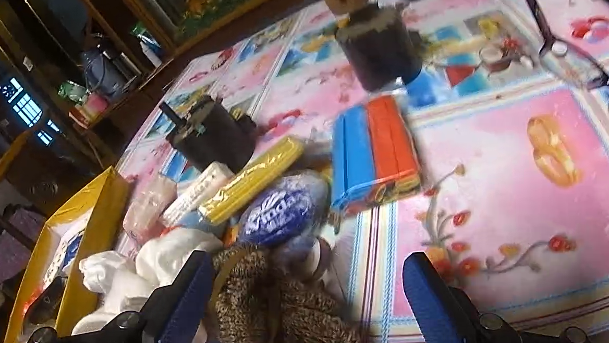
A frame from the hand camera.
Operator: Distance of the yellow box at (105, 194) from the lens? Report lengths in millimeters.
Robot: about 368 millimeters
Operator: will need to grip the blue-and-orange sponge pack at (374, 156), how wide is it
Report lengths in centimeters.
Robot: about 5.2 centimeters
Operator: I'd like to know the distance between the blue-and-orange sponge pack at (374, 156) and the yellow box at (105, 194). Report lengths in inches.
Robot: about 14.3 inches
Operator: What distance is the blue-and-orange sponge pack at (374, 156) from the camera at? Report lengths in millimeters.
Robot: about 186 millimeters
